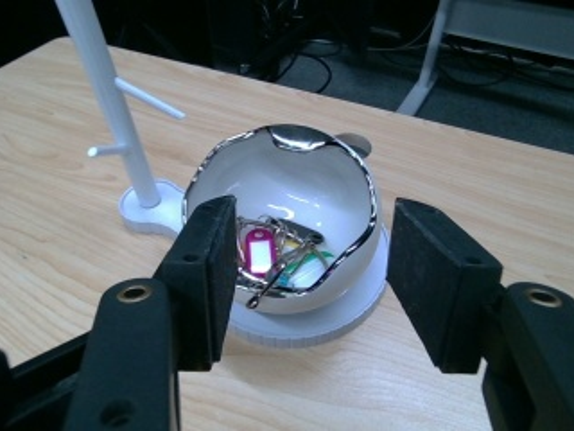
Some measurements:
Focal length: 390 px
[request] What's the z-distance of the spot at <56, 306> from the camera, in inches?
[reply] It's 12.4in away.
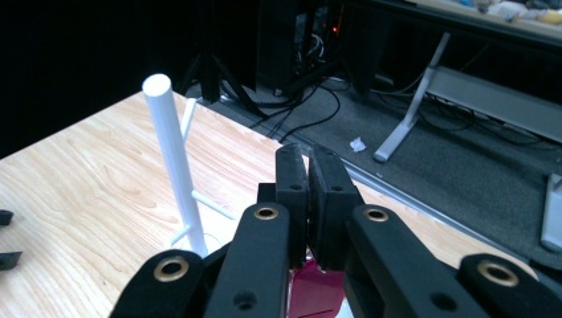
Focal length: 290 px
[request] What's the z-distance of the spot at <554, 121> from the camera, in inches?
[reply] It's 48.0in away.
